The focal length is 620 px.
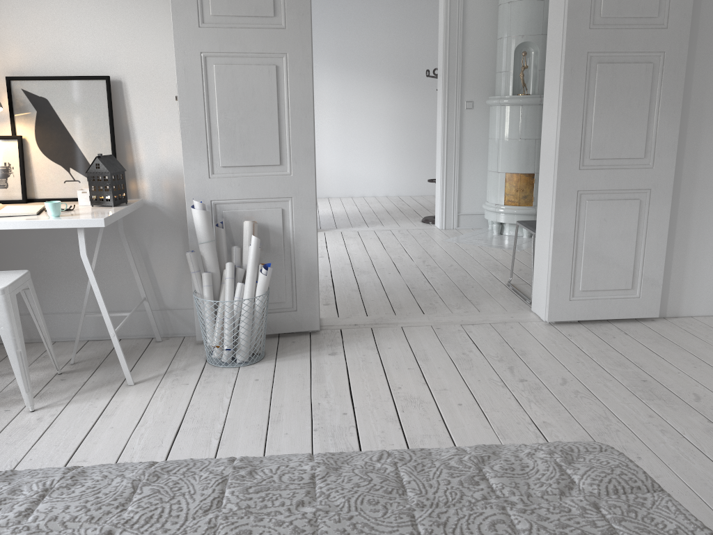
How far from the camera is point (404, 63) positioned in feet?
28.8

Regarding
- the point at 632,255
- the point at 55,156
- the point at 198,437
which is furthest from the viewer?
the point at 632,255

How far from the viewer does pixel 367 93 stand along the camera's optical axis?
8.85m

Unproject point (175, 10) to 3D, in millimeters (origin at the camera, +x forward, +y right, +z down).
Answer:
(2912, -856, -1200)

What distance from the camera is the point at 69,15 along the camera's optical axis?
3.02 metres

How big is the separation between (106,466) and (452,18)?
19.1ft

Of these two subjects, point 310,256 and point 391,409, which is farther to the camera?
point 310,256

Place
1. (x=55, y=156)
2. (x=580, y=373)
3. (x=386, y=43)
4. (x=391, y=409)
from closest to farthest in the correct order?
(x=391, y=409) < (x=580, y=373) < (x=55, y=156) < (x=386, y=43)

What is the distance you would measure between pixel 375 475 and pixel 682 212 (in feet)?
10.3

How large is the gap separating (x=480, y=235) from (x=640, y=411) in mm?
3782

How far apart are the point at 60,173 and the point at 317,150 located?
6.06 metres

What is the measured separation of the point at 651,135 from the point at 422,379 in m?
1.84

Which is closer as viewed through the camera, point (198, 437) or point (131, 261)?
point (198, 437)

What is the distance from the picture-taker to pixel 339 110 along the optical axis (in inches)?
349

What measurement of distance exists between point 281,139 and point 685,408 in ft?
7.29

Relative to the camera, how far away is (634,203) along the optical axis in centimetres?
341

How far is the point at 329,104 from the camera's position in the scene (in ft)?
29.0

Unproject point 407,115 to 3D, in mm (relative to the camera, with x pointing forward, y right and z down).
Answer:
(8967, 743, -2178)

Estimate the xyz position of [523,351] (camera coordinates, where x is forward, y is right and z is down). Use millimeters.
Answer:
(3168, 856, 442)

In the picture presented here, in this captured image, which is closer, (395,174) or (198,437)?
(198,437)

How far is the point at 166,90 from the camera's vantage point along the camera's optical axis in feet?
10.3

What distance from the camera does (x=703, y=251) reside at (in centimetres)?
358

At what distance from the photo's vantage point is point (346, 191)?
9.15 metres
